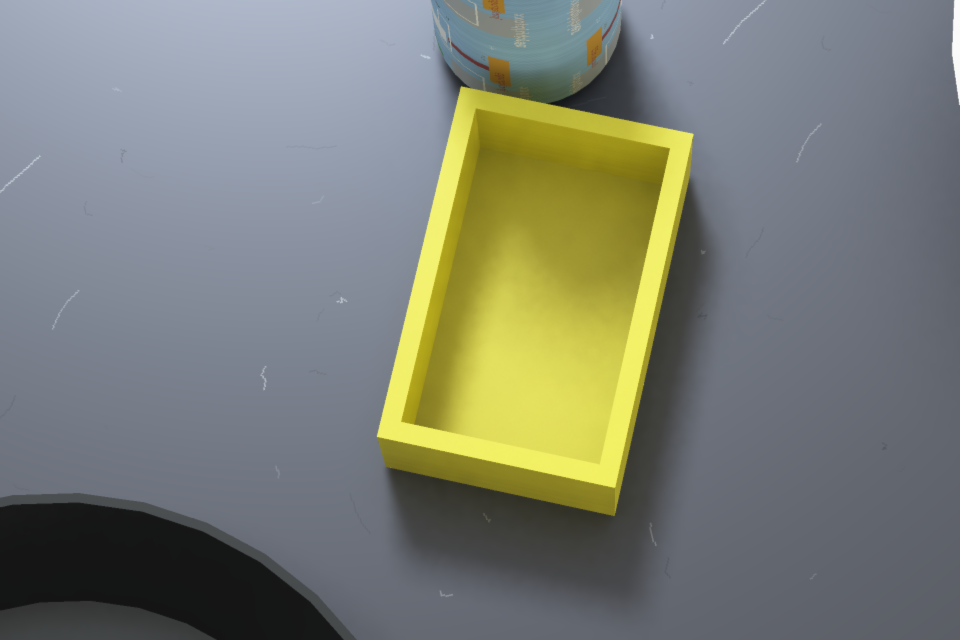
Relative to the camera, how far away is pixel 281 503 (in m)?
1.112

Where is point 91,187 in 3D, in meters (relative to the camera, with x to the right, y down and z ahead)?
(-0.130, -0.044, 1.142)

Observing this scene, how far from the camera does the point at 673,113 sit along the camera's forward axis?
114.1 cm

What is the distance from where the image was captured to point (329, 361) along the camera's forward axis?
1123mm

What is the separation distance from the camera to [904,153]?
1.135 meters

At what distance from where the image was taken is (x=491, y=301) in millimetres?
1124

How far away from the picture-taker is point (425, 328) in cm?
108.6

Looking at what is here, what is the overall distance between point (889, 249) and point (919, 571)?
108 millimetres

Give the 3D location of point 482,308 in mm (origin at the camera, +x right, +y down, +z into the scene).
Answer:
(1, -4, 1123)

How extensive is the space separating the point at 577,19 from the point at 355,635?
0.211 metres

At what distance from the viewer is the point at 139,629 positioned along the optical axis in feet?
3.605

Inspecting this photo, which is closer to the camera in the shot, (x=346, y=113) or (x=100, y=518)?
(x=100, y=518)

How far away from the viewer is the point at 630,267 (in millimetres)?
1125

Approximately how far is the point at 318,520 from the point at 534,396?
0.266 ft
